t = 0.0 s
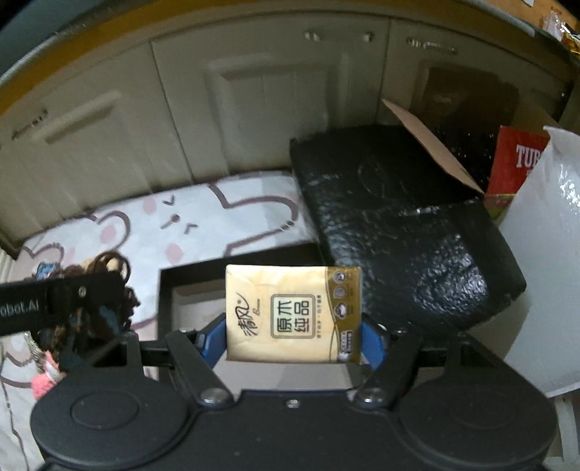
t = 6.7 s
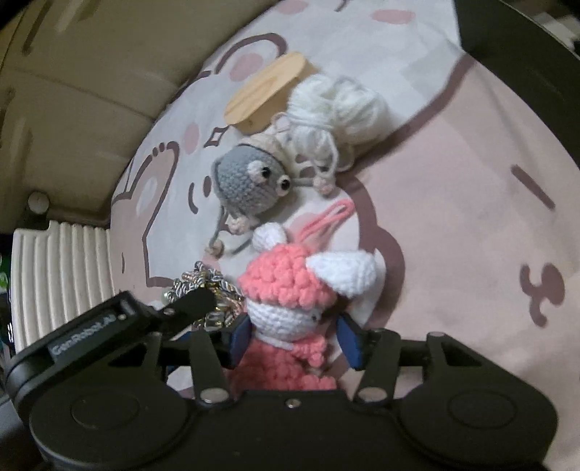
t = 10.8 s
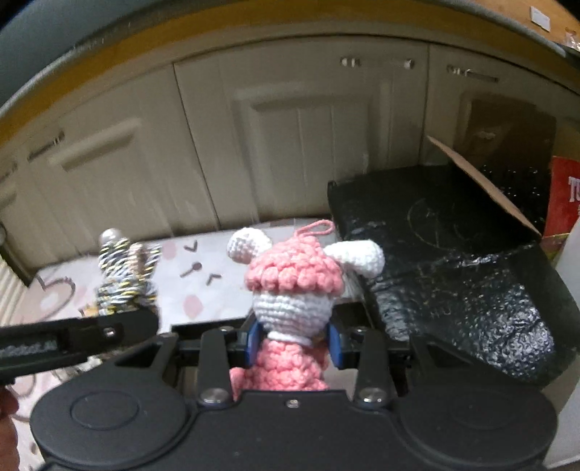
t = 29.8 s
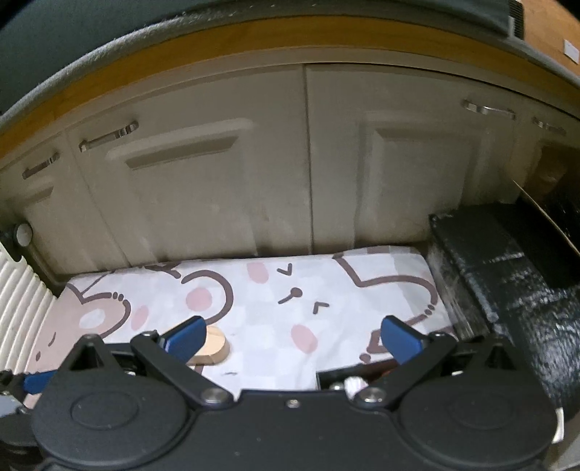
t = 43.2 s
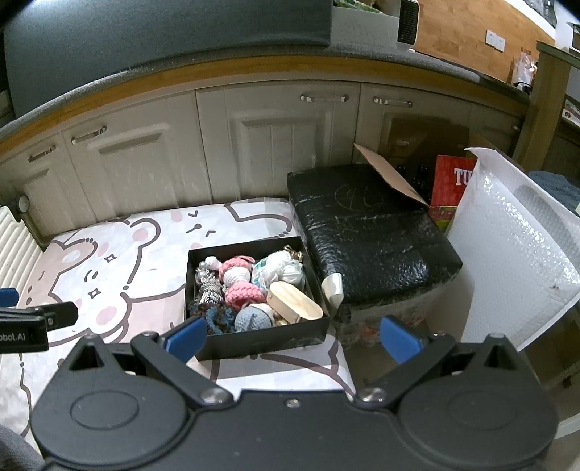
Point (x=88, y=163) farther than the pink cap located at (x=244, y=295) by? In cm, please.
8.6
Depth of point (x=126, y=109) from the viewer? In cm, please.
41.3
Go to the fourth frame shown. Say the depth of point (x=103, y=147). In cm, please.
24.6
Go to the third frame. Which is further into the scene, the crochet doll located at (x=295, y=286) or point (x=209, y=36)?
point (x=209, y=36)
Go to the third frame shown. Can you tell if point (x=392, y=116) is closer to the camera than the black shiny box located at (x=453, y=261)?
nope
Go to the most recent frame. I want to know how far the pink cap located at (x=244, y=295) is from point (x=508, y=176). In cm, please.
46.5
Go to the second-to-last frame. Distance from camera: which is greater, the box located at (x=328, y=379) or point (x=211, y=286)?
point (x=211, y=286)
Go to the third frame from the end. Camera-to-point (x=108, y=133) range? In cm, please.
28.9
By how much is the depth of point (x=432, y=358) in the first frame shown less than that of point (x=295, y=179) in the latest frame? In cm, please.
43.4
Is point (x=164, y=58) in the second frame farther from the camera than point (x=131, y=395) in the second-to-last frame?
yep
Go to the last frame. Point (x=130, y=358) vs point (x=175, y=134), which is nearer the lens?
point (x=130, y=358)
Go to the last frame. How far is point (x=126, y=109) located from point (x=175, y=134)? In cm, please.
12.8
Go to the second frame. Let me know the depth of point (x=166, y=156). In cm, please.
31.6
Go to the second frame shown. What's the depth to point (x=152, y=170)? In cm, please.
33.2
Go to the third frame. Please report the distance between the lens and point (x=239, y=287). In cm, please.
35.5
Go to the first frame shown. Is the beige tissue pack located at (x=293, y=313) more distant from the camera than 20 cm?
nope
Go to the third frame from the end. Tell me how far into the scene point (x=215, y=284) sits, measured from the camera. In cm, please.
36.1
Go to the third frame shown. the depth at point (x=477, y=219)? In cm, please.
27.2
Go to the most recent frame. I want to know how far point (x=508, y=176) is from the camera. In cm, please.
32.3
